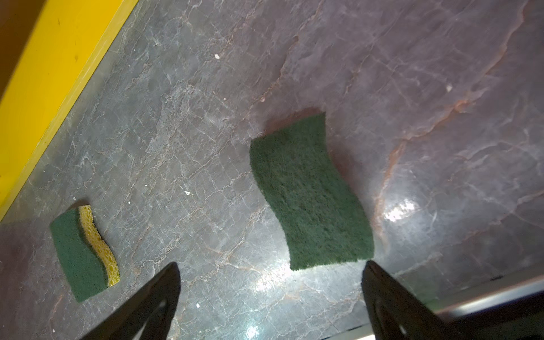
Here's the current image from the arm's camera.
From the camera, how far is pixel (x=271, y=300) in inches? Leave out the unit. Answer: 8
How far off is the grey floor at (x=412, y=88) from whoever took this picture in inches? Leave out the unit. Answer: 6
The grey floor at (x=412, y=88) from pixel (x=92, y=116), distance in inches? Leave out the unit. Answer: 14
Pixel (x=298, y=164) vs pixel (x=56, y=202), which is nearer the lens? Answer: pixel (x=298, y=164)
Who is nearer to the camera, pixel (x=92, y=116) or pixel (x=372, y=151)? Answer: pixel (x=372, y=151)
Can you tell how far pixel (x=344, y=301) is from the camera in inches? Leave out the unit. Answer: 7
